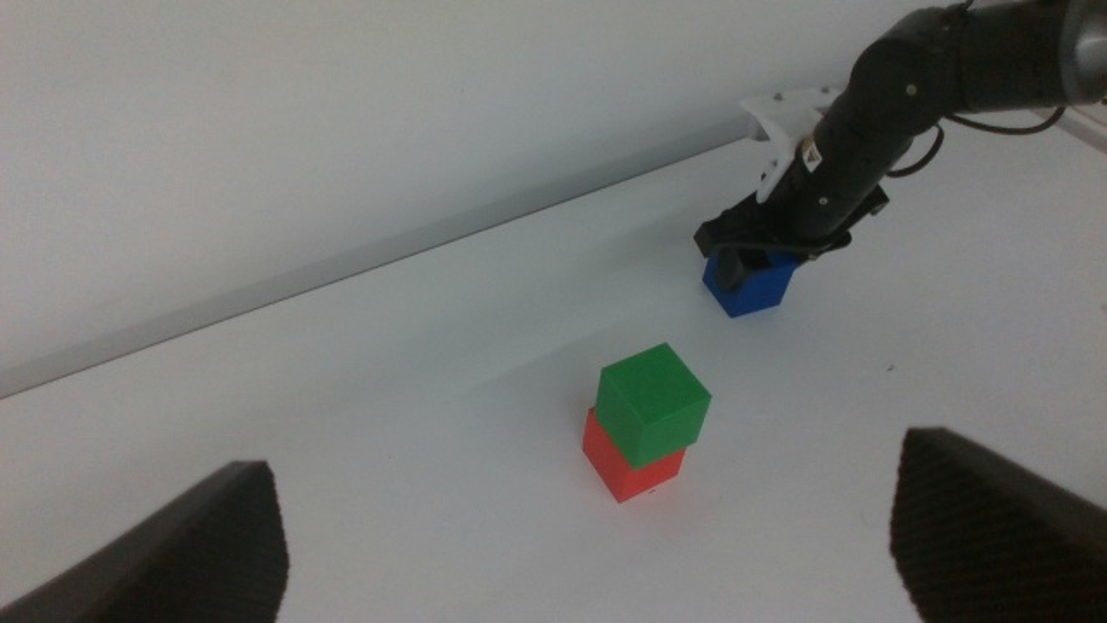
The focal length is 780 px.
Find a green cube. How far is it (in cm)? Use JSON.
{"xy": [651, 400], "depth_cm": 47.0}
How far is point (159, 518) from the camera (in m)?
0.098
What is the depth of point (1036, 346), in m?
0.645
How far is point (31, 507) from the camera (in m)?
0.500
